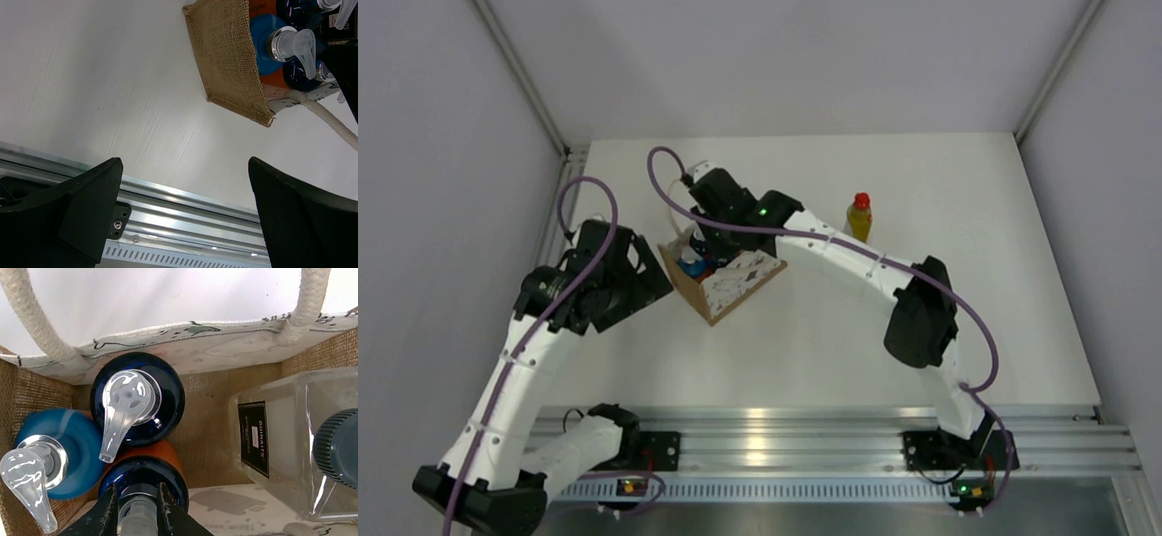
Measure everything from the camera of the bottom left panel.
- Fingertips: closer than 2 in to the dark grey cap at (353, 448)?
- no
